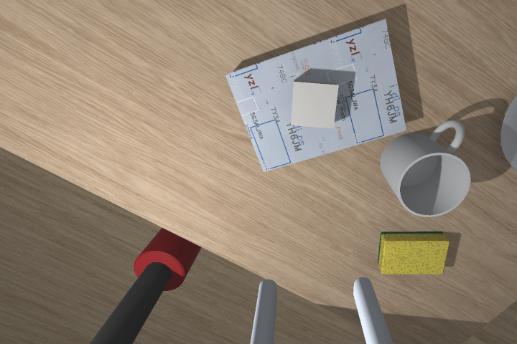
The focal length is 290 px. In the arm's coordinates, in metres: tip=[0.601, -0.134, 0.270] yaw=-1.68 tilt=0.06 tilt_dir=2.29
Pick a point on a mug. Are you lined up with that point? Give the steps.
Mug: pixel (429, 175)
Going straight down, the gripper lands at: (309, 124)
Offset right in the image ≈ 0.184 m
Offset up in the image ≈ -0.096 m
Image right, in the arm's axes = (cos(yaw), sin(yaw)) = (cos(-1.68), sin(-1.68)) = (-0.109, -0.994)
Image up, in the arm's axes = (-sin(yaw), cos(yaw)) = (0.994, -0.109)
Move = offset right * image right + offset up * image up = 0.184 * (-0.109, -0.994) + (-0.096) * (0.994, -0.109) = (-0.115, -0.172) m
Target = tip + move = (0.601, -0.134) + (-0.115, -0.172) = (0.486, -0.306) m
Distance to move = sqrt((-0.115)^2 + (-0.172)^2) = 0.207 m
Lined up (within 0.02 m)? 0.207 >= 0.02, so no
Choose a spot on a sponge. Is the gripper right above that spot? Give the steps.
Sponge: pixel (413, 252)
Going straight down, the gripper lands at: (309, 124)
Offset right in the image ≈ 0.168 m
Offset up in the image ≈ -0.220 m
Image right, in the arm's axes = (cos(yaw), sin(yaw)) = (cos(-1.68), sin(-1.68)) = (-0.109, -0.994)
Image up, in the arm's axes = (-sin(yaw), cos(yaw)) = (0.994, -0.109)
Move = offset right * image right + offset up * image up = 0.168 * (-0.109, -0.994) + (-0.220) * (0.994, -0.109) = (-0.237, -0.143) m
Target = tip + move = (0.601, -0.134) + (-0.237, -0.143) = (0.364, -0.277) m
Distance to move = sqrt((-0.237)^2 + (-0.143)^2) = 0.277 m
Lined up (within 0.02 m)? 0.277 >= 0.02, so no
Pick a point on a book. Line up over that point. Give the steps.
Book: pixel (327, 62)
Going straight down, the gripper lands at: (309, 124)
Offset right in the image ≈ 0.022 m
Offset up in the image ≈ 0.071 m
Image right, in the arm's axes = (cos(yaw), sin(yaw)) = (cos(-1.68), sin(-1.68)) = (-0.109, -0.994)
Image up, in the arm's axes = (-sin(yaw), cos(yaw)) = (0.994, -0.109)
Move = offset right * image right + offset up * image up = 0.022 * (-0.109, -0.994) + 0.071 * (0.994, -0.109) = (0.068, -0.030) m
Target = tip + move = (0.601, -0.134) + (0.068, -0.030) = (0.669, -0.164) m
Distance to move = sqrt(0.068^2 + (-0.030)^2) = 0.074 m
Lined up already (within 0.02 m)? 0.074 >= 0.02, so no
